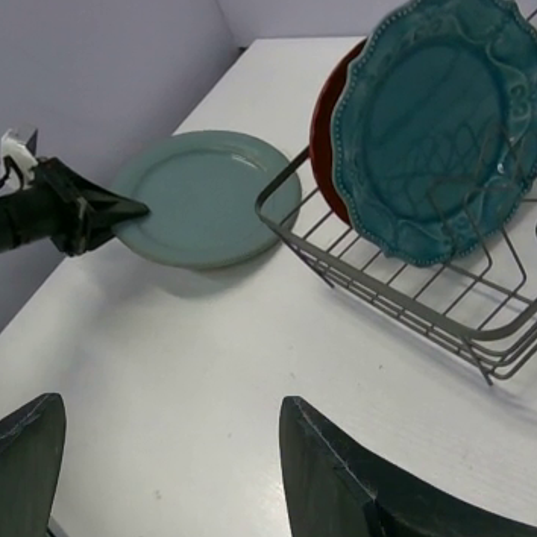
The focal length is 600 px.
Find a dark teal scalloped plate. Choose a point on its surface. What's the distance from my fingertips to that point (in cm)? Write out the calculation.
Where the fingertips would meet: pixel (169, 409), depth ≈ 14.9 cm
Dark teal scalloped plate: pixel (440, 123), depth ≈ 45.9 cm
Forward = object depth - fingertip depth = 45.9 - 14.9 = 31.0 cm
Right of the fingertips ≈ 19.8 cm
Down from the fingertips ≈ -18.1 cm
Total distance = √(forward² + right² + down²) = √(31.0² + 19.8² + (-18.1)²) = 41.0 cm
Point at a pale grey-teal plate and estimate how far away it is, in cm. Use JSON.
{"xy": [200, 181], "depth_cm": 70.3}
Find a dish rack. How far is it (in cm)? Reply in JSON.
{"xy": [490, 307], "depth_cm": 46.9}
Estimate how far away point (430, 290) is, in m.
0.504
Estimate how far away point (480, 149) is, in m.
0.479
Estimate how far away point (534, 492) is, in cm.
38.4
